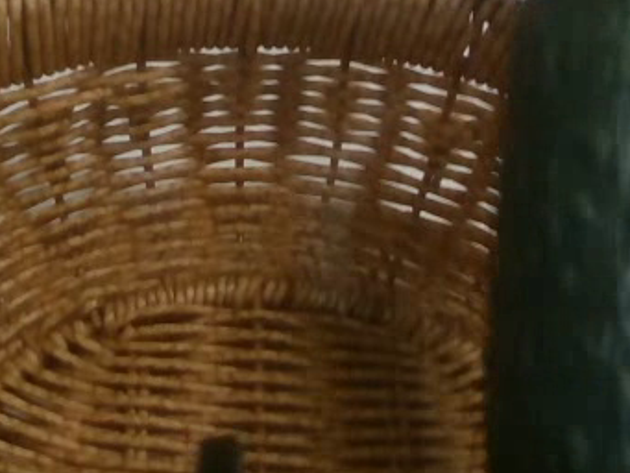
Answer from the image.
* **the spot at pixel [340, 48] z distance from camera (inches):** 10
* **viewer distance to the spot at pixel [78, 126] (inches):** 11
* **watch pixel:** Not in the image
